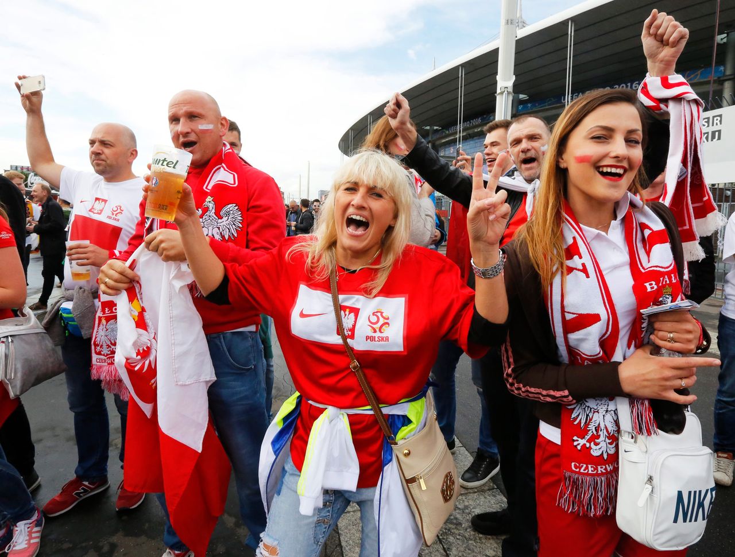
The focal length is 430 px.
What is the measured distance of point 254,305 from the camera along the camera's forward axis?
1.76 meters

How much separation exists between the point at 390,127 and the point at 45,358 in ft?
7.15

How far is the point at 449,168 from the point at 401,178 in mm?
708

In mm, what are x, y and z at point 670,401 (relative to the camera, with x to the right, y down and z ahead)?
(885, 358, 1256)

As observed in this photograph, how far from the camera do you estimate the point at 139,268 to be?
1.85 metres

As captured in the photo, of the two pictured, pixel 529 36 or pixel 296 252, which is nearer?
pixel 296 252

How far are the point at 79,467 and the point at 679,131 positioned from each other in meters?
3.56

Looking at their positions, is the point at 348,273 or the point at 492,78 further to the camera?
the point at 492,78

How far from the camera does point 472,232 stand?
4.14ft

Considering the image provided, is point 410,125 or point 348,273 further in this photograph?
point 410,125

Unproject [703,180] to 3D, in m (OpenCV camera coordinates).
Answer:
(1.24, -0.36, 1.58)

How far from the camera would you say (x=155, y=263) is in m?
1.85

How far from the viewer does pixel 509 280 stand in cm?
142

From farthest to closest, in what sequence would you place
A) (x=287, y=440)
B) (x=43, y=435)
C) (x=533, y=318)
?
(x=43, y=435)
(x=287, y=440)
(x=533, y=318)

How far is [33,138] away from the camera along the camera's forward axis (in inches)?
109

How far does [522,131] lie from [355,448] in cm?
201

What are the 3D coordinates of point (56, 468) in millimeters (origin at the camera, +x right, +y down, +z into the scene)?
(-2211, 1354, 3062)

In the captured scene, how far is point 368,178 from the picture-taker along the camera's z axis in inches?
63.3

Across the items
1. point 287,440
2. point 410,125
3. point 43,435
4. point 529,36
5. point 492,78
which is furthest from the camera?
point 492,78

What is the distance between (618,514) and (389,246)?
3.65ft

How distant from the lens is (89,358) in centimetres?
263

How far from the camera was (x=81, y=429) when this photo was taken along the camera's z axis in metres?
2.65

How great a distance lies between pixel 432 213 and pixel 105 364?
2.09m
